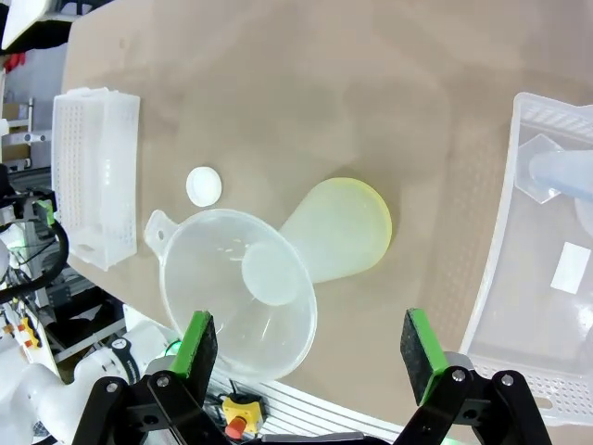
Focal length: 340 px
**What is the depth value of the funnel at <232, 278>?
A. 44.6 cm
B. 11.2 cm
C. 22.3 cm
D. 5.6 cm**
C.

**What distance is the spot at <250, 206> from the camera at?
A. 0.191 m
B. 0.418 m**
B.

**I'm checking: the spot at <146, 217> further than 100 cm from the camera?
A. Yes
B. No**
B.

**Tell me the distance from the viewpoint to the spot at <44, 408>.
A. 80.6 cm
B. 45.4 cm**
B.

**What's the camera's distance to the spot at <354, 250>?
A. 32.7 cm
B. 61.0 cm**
A.

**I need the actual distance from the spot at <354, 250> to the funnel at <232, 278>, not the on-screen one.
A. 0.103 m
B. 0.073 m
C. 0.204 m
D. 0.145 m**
D.

